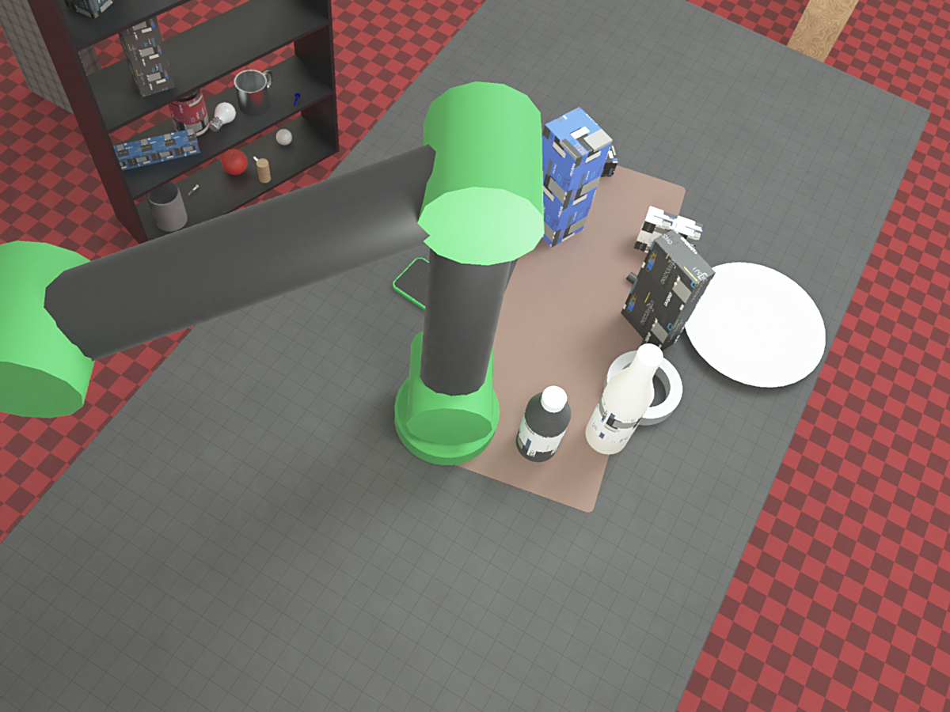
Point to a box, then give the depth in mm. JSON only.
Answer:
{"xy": [666, 289], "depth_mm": 1223}

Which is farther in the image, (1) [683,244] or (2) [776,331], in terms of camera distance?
(2) [776,331]

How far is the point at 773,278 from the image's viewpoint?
1.399 metres

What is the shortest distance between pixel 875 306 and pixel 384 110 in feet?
4.849

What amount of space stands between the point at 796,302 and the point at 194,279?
3.183ft

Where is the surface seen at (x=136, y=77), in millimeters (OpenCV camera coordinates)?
(-715, -587, 1877)

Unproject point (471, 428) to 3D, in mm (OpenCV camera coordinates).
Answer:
(-5, 92, 1127)

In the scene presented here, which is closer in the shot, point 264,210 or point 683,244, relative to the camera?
point 264,210

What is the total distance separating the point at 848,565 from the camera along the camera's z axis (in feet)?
6.699

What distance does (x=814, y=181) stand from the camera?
152.7 centimetres

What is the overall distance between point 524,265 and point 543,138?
20.6 centimetres

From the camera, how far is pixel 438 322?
95.6 cm

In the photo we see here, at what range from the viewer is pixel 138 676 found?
3.421 ft

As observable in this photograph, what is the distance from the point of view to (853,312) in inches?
94.23

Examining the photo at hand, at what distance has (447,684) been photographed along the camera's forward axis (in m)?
1.072

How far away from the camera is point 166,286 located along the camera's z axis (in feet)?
2.463

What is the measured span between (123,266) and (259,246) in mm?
118

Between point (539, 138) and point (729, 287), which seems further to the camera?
point (729, 287)
